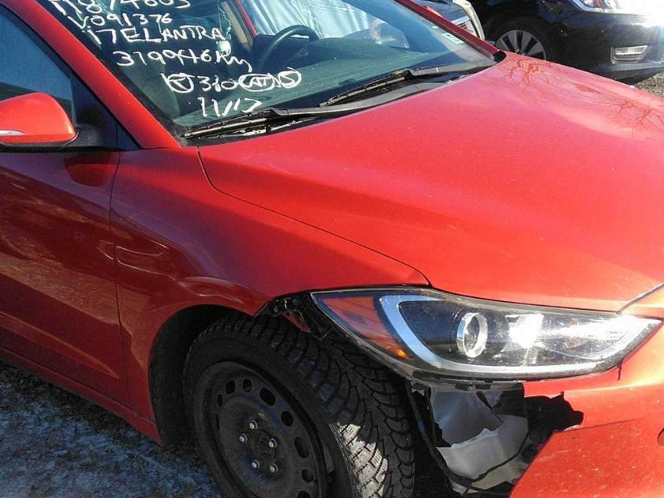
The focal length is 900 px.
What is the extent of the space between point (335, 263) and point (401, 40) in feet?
5.13

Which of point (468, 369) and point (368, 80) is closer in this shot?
point (468, 369)

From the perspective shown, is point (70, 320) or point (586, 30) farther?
point (586, 30)

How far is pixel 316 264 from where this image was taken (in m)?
2.23

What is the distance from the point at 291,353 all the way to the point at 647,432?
86cm

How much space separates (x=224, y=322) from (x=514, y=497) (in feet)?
2.85

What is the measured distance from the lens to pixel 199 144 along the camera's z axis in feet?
8.68

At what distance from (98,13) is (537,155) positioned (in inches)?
60.1

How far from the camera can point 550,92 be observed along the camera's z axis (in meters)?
3.19

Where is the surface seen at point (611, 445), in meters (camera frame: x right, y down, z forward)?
(0.64, 0.45, 2.13)

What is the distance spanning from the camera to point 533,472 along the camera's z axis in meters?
2.16

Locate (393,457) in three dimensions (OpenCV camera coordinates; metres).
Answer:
(0.16, 0.53, 2.32)

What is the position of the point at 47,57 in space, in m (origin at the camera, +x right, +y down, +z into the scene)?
(-0.93, -0.62, 2.90)

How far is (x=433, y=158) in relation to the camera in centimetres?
256

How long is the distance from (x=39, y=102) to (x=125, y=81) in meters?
0.27

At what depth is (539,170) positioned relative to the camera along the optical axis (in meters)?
2.52

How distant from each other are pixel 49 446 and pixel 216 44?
1.56m

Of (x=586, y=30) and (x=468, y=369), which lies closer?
(x=468, y=369)

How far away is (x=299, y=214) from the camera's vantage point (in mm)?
2336

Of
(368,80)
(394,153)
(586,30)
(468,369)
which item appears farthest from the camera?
(586,30)

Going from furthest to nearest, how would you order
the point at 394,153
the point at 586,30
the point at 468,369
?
1. the point at 586,30
2. the point at 394,153
3. the point at 468,369

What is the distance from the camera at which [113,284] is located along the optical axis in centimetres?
271

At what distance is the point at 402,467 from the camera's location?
2.35 metres
